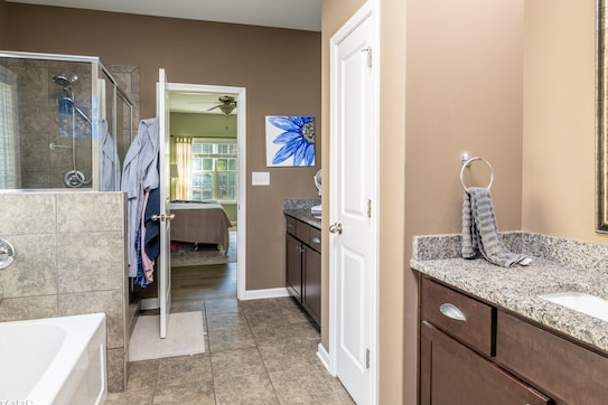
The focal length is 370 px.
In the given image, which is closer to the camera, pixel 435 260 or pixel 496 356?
pixel 496 356

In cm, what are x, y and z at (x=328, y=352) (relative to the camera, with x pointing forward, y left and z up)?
(240, -15, -96)

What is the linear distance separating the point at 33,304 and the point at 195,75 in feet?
7.72

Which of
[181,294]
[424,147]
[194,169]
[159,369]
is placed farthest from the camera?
[194,169]

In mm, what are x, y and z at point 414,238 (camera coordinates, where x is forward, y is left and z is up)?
(1551, -459, -149)

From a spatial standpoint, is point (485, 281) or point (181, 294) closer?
point (485, 281)

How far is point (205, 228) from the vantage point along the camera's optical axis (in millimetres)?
5524

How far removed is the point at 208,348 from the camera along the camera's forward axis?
2.70 metres

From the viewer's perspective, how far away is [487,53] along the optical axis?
1.61 m

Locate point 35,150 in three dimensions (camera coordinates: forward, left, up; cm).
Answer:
(235, 177, 34)

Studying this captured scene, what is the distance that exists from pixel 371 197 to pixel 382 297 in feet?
1.54

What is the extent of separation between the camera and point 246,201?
3642mm

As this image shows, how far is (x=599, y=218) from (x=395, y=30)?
3.50 ft

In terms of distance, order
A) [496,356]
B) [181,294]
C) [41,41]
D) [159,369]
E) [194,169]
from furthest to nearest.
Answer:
[194,169] → [181,294] → [41,41] → [159,369] → [496,356]

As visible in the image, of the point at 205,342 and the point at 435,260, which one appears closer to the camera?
the point at 435,260

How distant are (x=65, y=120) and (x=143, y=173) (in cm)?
66

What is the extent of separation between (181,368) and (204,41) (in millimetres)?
2856

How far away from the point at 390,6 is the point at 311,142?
2250 millimetres

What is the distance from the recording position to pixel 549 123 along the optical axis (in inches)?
62.6

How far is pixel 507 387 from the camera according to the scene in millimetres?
1130

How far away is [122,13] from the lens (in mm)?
3274

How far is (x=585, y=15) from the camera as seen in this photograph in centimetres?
142

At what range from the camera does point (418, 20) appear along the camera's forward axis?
58.5 inches
